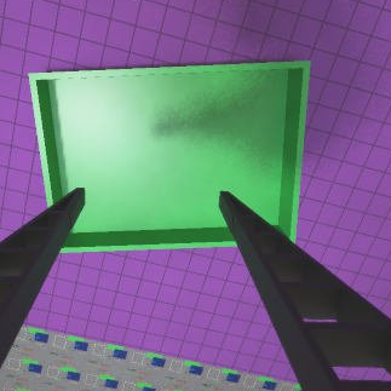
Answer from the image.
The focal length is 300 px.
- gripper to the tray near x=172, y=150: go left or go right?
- right
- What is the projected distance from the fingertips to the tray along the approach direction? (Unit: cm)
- ~13.0 cm
